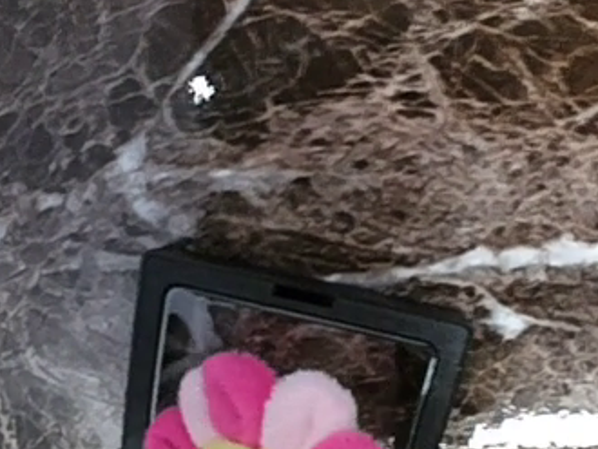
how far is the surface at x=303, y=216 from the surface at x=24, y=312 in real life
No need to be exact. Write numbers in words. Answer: seven centimetres
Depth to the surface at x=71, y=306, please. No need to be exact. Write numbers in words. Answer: fourteen centimetres
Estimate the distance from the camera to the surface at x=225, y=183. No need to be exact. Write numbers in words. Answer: thirteen centimetres
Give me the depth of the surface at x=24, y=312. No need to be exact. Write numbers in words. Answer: fourteen centimetres
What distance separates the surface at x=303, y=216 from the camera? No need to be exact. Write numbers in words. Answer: thirteen centimetres
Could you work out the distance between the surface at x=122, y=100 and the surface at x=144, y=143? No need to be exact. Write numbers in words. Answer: one centimetre
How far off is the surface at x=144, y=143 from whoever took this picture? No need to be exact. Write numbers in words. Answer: thirteen centimetres
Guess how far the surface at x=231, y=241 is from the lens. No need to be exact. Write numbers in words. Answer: thirteen centimetres
